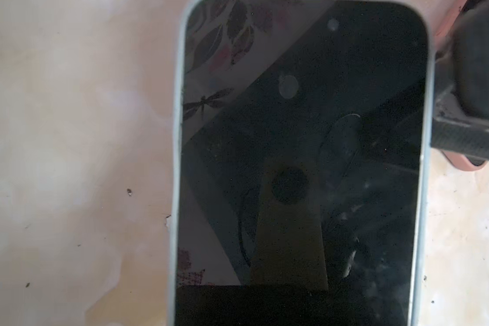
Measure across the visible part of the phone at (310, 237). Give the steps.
Actual span ≈ 7.2 cm
Endpoints: (171, 231), (421, 243)
Span in pixels = √((421 − 171)² + (243 − 231)²) = 250 px
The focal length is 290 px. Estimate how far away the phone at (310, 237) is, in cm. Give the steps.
Depth = focal length × actual span ÷ span in pixels = 290 × 7.2 ÷ 250 = 8.4 cm
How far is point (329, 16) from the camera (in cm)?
8.2
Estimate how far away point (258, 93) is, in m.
0.082
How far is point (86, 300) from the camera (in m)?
0.120
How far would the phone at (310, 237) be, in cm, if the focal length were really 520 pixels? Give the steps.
Depth = focal length × actual span ÷ span in pixels = 520 × 7.2 ÷ 250 = 15.0 cm
